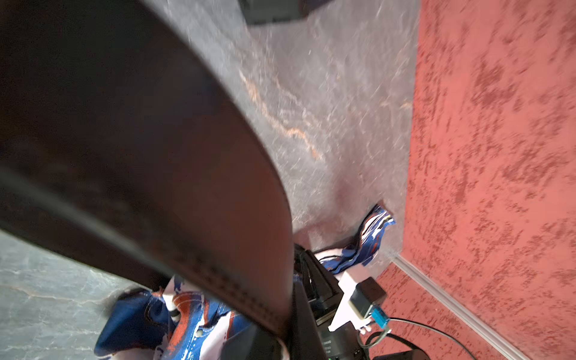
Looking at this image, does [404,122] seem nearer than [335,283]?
No

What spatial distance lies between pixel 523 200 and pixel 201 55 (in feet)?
1.863

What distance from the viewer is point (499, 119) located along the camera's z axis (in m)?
0.331

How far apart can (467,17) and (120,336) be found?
628 mm

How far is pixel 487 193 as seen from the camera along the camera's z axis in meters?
0.420

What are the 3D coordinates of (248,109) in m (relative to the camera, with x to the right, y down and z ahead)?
(-0.043, -0.075, 0.233)

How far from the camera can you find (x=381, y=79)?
0.336m

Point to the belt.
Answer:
(140, 140)

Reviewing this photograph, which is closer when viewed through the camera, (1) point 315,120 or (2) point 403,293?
(1) point 315,120

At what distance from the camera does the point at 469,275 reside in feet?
2.000

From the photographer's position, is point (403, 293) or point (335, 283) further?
point (403, 293)

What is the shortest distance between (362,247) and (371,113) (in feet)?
1.152

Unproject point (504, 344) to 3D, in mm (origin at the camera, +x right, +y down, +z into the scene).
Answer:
(702, 496, 645)

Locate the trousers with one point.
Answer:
(187, 318)

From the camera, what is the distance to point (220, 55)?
0.640 feet

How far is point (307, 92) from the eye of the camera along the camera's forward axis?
267 millimetres

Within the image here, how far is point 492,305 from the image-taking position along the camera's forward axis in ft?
1.988

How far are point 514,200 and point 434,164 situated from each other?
14.5 centimetres

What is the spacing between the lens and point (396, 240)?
759 mm
